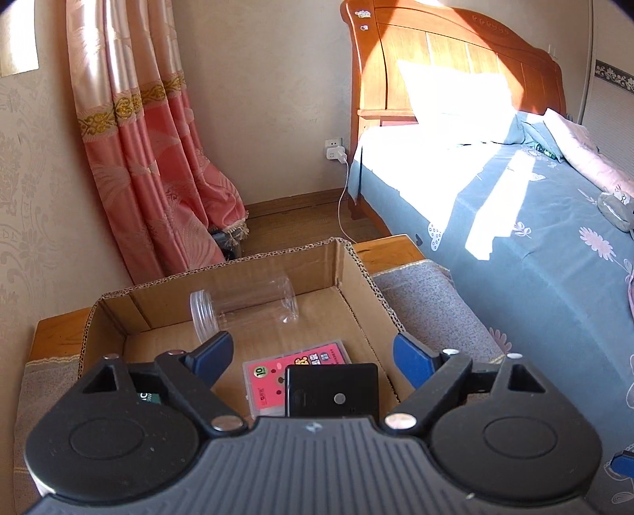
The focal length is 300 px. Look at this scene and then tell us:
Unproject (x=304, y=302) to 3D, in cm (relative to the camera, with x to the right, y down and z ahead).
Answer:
(-0.9, 3.7, 30.4)

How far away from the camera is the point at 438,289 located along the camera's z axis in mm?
324

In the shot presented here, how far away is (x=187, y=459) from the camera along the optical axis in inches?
1.83

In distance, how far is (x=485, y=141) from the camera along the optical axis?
1081 millimetres

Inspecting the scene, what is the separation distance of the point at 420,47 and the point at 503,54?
63.9cm

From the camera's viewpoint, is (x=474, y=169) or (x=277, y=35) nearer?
(x=474, y=169)

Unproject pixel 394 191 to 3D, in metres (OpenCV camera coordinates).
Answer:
(0.286, -0.262, 0.997)

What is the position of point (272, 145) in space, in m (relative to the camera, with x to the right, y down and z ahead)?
(-0.183, -0.534, 1.232)

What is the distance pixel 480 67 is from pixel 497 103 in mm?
204

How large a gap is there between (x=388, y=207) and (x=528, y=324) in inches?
26.00

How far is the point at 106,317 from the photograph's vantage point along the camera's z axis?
9.15 inches

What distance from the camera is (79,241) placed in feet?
1.58

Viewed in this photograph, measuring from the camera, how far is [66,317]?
294 mm

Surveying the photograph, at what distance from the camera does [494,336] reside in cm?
62.8

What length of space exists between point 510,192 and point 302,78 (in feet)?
3.04

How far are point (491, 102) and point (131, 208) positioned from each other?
61.74 inches

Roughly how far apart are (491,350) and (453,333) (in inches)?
1.84

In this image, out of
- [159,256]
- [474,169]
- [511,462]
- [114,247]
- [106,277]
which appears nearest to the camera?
[511,462]

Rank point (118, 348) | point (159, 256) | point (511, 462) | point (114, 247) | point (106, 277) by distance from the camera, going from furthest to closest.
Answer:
point (159, 256) → point (114, 247) → point (106, 277) → point (118, 348) → point (511, 462)

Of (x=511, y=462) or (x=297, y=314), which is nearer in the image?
(x=511, y=462)

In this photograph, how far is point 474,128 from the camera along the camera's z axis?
1072 mm

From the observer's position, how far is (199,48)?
842 mm

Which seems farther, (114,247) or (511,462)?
(114,247)
